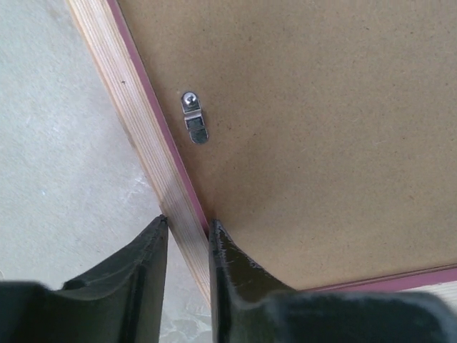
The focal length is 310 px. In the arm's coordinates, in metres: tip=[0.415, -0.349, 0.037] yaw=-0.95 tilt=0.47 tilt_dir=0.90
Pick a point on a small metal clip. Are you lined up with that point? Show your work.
Small metal clip: pixel (191, 103)
Going straight down, the gripper lands at: (191, 217)
Gap right in the image: about 0.001 m
Gap up in the image: about 0.057 m
Image right, in the arm's axes = (cos(yaw), sin(yaw)) = (cos(-0.95), sin(-0.95)) = (0.582, -0.813)
Image up, in the arm's axes = (-sin(yaw), cos(yaw)) = (0.813, 0.582)
Move = gap right * image right + gap up * image up = 0.001 * (0.582, -0.813) + 0.057 * (0.813, 0.582) = (0.047, 0.032) m
Goal = tip + move = (0.415, -0.349) + (0.047, 0.032) = (0.462, -0.317) m
Distance to move = sqrt(0.047^2 + 0.032^2) = 0.057 m
Lined up (within 0.02 m)? 0.057 >= 0.02, so no
